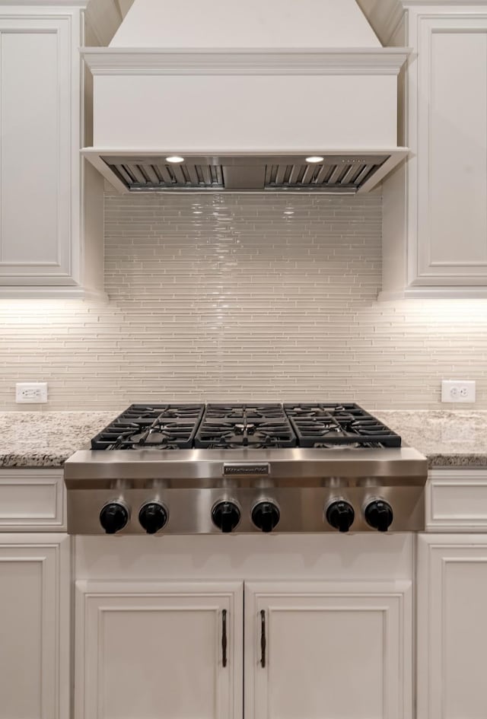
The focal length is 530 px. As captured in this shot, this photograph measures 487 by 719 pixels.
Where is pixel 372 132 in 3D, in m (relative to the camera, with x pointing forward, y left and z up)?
(1.64, -0.40, 0.71)

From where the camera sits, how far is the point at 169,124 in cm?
164

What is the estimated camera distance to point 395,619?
4.69ft

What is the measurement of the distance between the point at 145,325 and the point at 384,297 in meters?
0.93

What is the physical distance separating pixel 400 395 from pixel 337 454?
2.65 ft

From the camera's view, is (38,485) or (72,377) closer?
(38,485)

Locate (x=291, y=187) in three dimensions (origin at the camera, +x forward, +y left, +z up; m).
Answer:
(2.05, -0.18, 0.67)

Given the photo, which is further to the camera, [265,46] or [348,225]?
[348,225]

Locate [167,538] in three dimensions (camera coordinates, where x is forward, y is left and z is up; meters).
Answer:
(1.42, 0.21, -0.48)

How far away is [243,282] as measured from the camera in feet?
6.89

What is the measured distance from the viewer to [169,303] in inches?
82.7

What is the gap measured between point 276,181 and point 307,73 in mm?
436

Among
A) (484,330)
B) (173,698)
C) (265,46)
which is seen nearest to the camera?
(173,698)

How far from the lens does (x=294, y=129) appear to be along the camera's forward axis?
5.38ft

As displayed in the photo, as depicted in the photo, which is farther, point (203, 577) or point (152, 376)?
point (152, 376)

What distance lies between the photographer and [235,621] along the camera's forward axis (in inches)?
56.2

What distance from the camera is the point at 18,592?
142 centimetres

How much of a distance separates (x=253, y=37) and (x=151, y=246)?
0.81 m

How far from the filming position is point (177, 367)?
211cm

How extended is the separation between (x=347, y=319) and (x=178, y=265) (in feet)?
2.31

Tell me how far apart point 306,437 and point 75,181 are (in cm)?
111

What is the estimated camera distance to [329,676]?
142 centimetres

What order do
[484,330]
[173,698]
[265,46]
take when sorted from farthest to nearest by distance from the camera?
[484,330], [265,46], [173,698]
